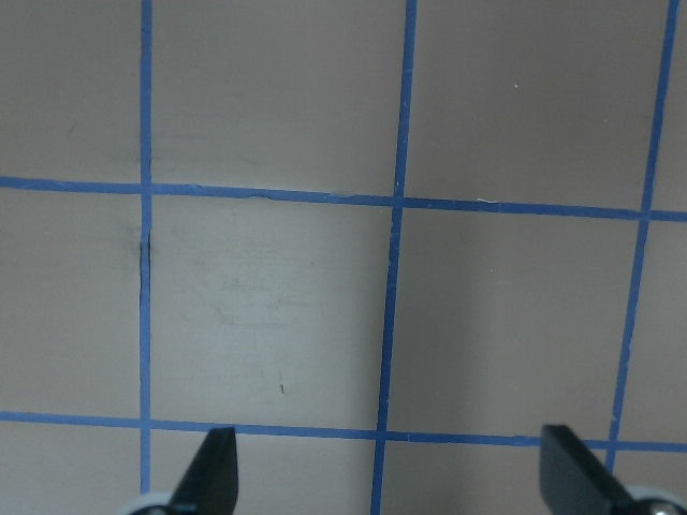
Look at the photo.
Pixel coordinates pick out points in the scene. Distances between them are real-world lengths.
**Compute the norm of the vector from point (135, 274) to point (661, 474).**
The distance separating point (135, 274) and point (661, 474) is roughly 57.8 centimeters.

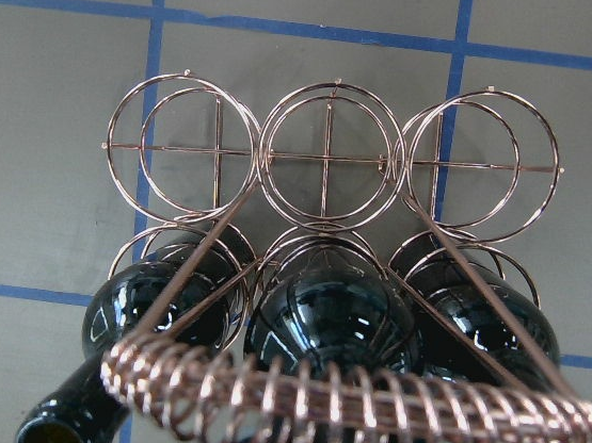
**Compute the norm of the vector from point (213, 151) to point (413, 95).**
The distance separating point (213, 151) and point (413, 95) is roughly 16.3 centimeters.

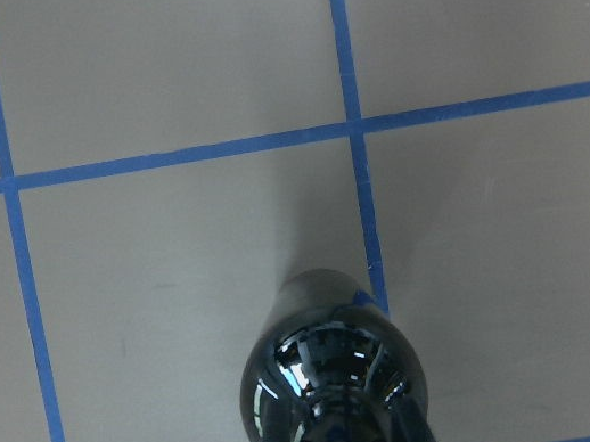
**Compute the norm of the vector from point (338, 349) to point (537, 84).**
The distance separating point (338, 349) and point (537, 84) is roughly 25.5 centimeters.

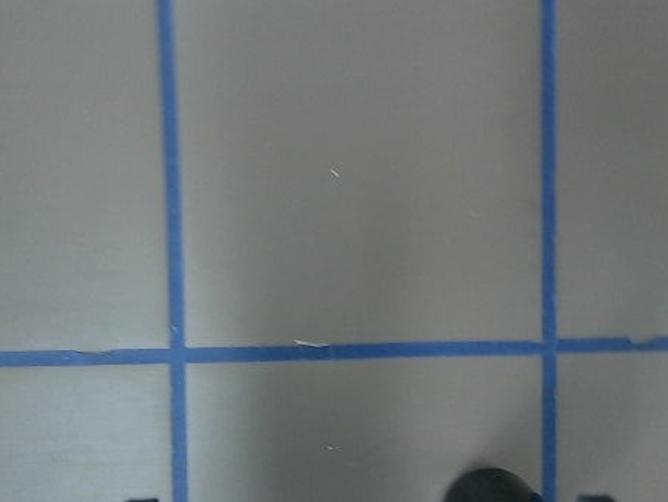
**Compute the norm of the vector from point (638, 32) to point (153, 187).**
The distance separating point (638, 32) and point (153, 187) is roughly 32.7 centimeters.

